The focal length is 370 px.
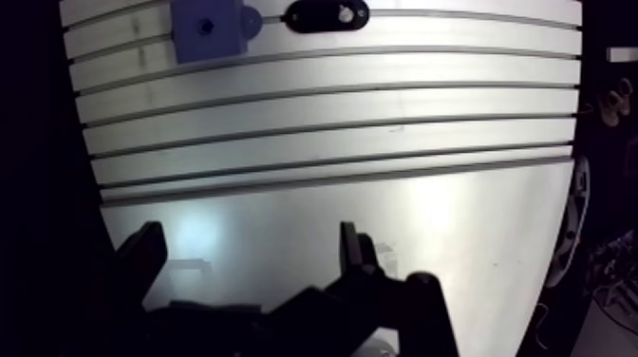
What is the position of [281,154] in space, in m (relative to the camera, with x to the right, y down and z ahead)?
(-0.046, -0.047, 0.499)

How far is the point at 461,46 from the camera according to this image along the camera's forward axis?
0.449 meters

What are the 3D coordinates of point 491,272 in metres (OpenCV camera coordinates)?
(0.324, 0.154, 0.603)

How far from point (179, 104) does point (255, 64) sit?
0.391ft

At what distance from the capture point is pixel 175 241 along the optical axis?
53.5cm

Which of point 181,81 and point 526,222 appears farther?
point 526,222

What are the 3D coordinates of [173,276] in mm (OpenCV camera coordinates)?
(-238, 148, 564)

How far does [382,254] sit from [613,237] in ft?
7.252

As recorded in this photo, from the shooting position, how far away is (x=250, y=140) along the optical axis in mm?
487

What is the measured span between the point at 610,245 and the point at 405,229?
2160 millimetres

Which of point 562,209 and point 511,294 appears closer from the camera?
point 562,209

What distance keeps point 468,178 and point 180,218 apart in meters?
0.438

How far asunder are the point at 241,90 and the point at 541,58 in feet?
1.476

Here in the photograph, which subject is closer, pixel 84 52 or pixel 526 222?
pixel 84 52

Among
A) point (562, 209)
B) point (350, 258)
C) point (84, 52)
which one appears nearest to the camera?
point (350, 258)

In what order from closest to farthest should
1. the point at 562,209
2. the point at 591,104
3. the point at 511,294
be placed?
the point at 562,209 → the point at 511,294 → the point at 591,104

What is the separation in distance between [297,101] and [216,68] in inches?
4.54

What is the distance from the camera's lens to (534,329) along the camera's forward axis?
2.014 metres

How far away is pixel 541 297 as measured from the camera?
1895 millimetres

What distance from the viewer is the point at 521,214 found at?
55.4 cm

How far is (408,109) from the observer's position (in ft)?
1.583

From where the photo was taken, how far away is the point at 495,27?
43.6 cm

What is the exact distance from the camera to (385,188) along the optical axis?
1.713ft
